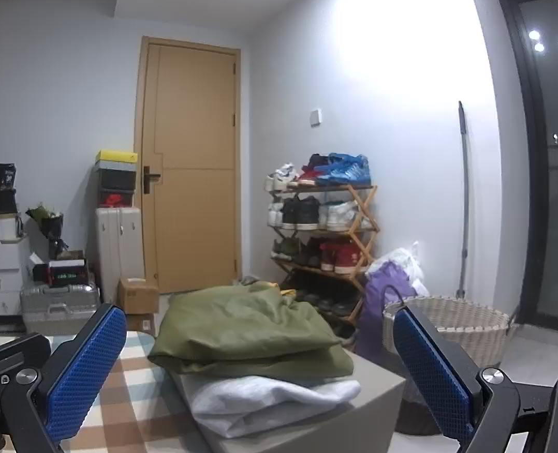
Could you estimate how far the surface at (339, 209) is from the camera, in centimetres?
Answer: 140.0 centimetres.
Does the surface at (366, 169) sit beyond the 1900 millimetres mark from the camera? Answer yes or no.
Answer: no
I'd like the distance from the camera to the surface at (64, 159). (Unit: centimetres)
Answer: 189.6 centimetres.
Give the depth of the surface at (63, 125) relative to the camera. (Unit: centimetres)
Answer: Depth: 186.6 centimetres.
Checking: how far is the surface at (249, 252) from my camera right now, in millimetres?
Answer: Looks like 2774 millimetres.
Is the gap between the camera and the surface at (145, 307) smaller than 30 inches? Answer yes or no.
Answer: no
